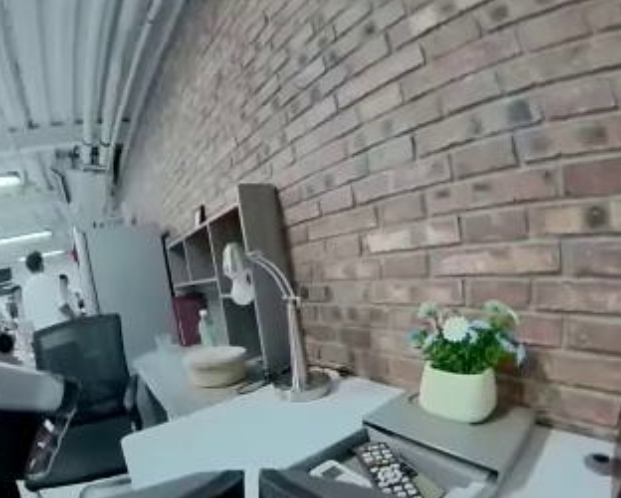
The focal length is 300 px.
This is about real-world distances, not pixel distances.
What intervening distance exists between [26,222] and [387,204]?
4.486 metres

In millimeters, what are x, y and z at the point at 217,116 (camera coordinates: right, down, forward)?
(-366, -571, 1246)

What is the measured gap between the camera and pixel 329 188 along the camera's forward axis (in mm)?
817

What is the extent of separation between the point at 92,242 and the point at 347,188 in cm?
166.7

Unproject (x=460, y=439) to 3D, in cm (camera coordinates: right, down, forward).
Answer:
(23.4, 26.1, 37.8)

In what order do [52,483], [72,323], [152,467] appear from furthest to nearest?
[72,323], [52,483], [152,467]

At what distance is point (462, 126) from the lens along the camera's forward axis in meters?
0.549

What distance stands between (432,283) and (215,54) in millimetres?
1253

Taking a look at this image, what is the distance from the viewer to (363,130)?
2.362 feet

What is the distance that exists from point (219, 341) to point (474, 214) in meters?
1.102

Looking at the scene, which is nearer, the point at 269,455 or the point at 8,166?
the point at 269,455

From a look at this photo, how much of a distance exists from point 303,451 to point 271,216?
68.8 cm

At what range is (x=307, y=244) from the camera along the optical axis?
0.906 m

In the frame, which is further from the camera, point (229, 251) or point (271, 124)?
point (271, 124)

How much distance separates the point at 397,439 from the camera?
416mm

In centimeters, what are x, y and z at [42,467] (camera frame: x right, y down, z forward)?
(-20.3, 15.9, 13.5)

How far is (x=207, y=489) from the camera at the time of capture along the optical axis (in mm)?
71

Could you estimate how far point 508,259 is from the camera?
50.4 cm

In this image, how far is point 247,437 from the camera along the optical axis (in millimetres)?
510

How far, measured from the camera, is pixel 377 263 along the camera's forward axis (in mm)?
720

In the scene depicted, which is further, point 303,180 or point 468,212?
point 303,180

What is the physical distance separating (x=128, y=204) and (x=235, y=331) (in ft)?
9.257

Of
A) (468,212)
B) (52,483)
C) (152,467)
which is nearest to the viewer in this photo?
(152,467)
